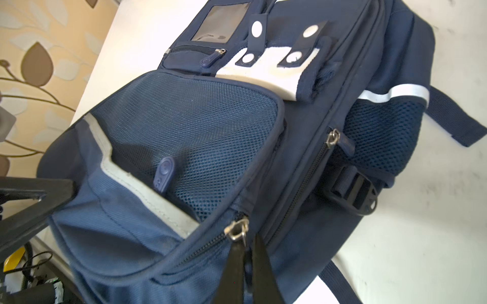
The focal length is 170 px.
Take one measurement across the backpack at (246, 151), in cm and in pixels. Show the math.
Physical span ≈ 32.5 cm
Opposite edges: (162, 58), (337, 250)
Span in the image = √((337 − 162)² + (250 − 58)²) = 260 px
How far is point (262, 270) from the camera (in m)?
0.070
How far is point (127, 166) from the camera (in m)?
0.132
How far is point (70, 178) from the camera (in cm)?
16.2
